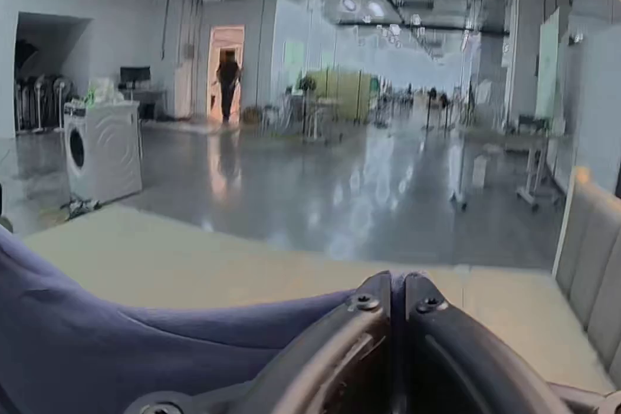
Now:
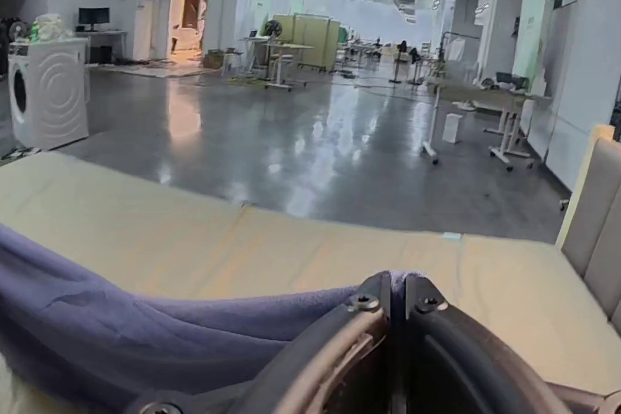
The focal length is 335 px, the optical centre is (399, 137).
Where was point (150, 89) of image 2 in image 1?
[192, 145]
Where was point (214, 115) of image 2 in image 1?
[255, 168]
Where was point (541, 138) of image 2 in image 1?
[565, 175]
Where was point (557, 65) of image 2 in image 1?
[575, 102]
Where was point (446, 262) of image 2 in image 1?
[453, 287]
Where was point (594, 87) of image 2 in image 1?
[608, 122]
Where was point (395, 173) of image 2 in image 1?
[429, 218]
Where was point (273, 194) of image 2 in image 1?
[314, 241]
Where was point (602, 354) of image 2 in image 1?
[573, 352]
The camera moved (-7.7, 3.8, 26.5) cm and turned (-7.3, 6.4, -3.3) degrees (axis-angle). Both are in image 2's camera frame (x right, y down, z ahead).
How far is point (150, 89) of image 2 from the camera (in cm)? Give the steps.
Same point in image 1: (192, 145)
Lens distortion: too large to triangulate
Depth: about 412.0 cm
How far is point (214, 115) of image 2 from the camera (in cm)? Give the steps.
Same point in image 1: (255, 168)
Lens distortion: too large to triangulate
Depth: about 344.4 cm
